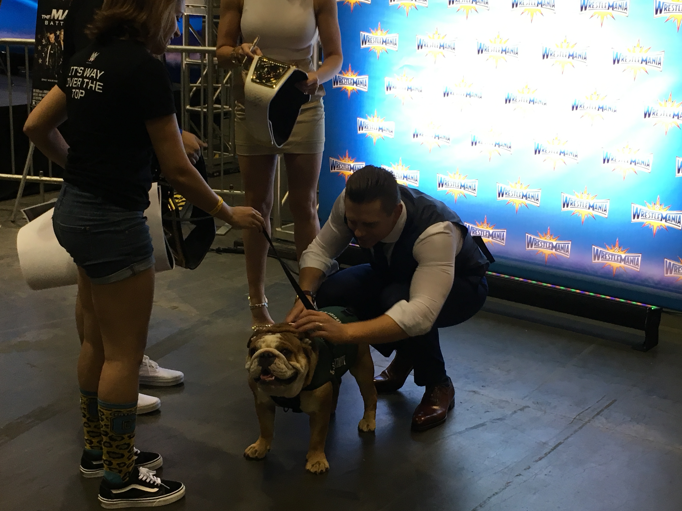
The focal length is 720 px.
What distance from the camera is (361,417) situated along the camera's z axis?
8.80 ft

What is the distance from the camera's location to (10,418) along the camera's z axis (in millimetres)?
2579

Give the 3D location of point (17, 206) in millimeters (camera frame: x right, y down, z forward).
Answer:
(-2496, -378, 5570)

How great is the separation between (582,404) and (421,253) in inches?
39.6

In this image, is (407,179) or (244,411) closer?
(244,411)

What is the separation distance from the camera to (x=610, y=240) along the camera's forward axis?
11.8 feet

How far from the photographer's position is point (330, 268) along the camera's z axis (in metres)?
2.72

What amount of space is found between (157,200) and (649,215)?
7.74ft

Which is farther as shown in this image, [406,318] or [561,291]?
[561,291]

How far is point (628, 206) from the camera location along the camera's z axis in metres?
3.50

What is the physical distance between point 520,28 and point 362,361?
209 cm

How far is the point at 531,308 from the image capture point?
12.9ft

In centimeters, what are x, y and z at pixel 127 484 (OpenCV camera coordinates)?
(-62, 66, 209)

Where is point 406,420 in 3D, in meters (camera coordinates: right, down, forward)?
(0.24, 0.61, 2.67)

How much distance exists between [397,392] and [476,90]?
177cm

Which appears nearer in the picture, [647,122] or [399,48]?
[647,122]

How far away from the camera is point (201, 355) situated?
319 centimetres

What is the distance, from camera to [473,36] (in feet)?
12.4

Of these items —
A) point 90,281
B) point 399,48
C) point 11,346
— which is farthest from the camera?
point 399,48

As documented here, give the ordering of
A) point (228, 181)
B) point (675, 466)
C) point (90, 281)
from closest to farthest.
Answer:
point (90, 281) → point (675, 466) → point (228, 181)

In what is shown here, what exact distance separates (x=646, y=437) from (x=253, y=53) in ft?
6.71

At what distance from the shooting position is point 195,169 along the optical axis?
1.94m

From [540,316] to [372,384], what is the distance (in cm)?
158
